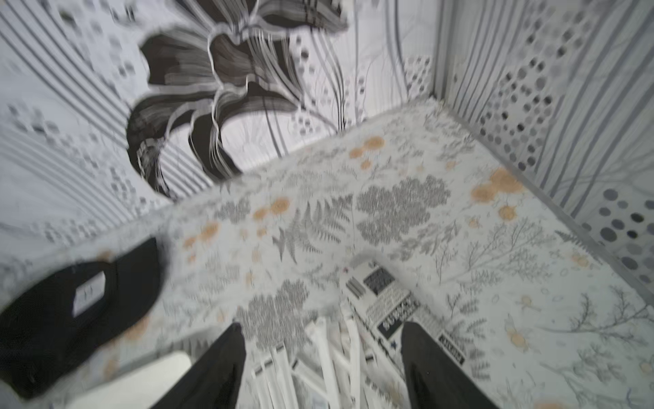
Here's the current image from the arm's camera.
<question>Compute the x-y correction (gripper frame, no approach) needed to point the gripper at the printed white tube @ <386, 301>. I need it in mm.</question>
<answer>Go 69 mm right and 120 mm down.</answer>
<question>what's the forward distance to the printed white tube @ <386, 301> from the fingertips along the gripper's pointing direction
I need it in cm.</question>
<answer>12.5 cm forward.</answer>
